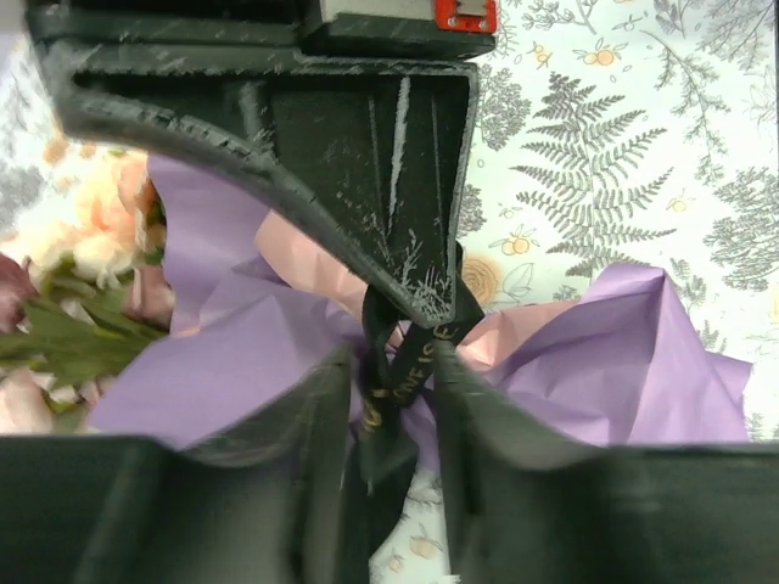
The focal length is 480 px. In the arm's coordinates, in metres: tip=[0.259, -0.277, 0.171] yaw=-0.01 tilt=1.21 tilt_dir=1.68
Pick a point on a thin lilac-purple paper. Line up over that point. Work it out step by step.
Thin lilac-purple paper: pixel (617, 371)
Spot straight below the gripper: (467, 405)
Gap right in the image ≈ 0.077 m
Gap up in the image ≈ 0.005 m
Image right, in the arm's axes = (cos(yaw), sin(yaw)) = (cos(-0.01), sin(-0.01)) = (1.000, -0.010)
Image up, in the arm's axes = (-sin(yaw), cos(yaw)) = (0.010, 1.000)
Move = gap right · image right + gap up · image up = 0.077 · (1.000, -0.010) + 0.005 · (0.010, 1.000) = (0.077, 0.004) m
Target = tip + move = (0.259, -0.277) + (0.077, 0.004) = (0.336, -0.273) m
Distance to move = √(0.077² + 0.004²) = 0.077 m
Lined up already (within 0.02 m)? 0.077 ≥ 0.02, so no
